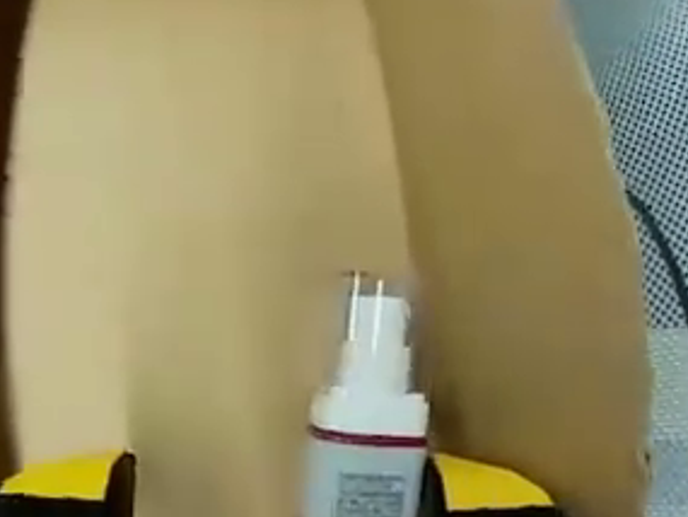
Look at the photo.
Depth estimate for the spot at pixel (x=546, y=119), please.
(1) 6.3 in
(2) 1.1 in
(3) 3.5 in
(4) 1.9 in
(3)

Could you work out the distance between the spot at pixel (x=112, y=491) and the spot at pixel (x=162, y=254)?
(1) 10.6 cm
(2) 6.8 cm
(2)

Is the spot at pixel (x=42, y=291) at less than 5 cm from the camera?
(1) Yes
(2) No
(2)

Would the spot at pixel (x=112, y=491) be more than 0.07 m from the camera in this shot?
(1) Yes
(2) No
(1)

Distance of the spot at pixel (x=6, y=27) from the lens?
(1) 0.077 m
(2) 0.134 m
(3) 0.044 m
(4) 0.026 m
(2)

